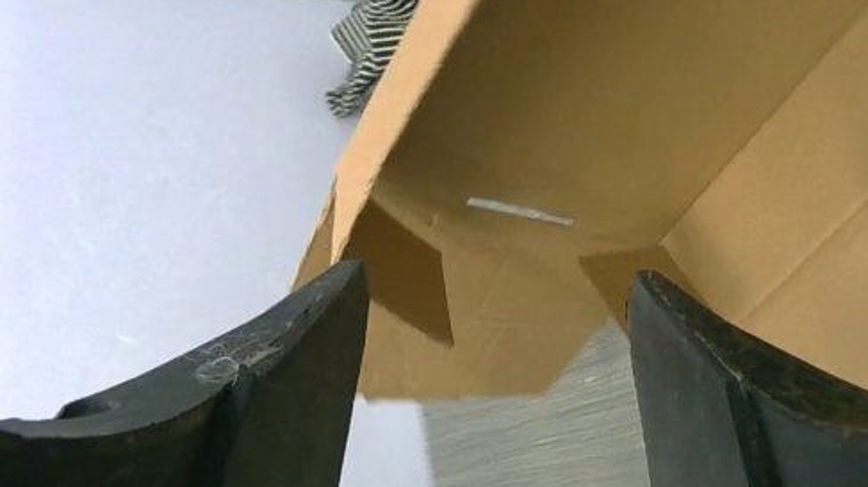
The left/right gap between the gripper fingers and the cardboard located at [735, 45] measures 9.9 centimetres to the right.
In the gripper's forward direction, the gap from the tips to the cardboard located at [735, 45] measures 15.0 centimetres.
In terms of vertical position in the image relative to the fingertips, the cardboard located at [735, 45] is further up.
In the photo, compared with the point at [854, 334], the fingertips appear higher.
